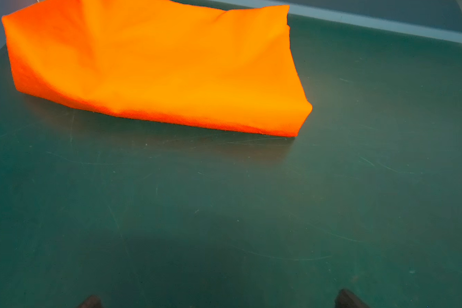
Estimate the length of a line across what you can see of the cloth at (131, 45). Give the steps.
True span ≈ 24.2 cm
Edge pixels: (2, 19), (300, 81)
Span in pixels = √((300 - 2)² + (81 - 19)²) = 304 px
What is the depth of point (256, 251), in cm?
16.0
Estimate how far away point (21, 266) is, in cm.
14.1
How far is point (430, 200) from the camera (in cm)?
19.8
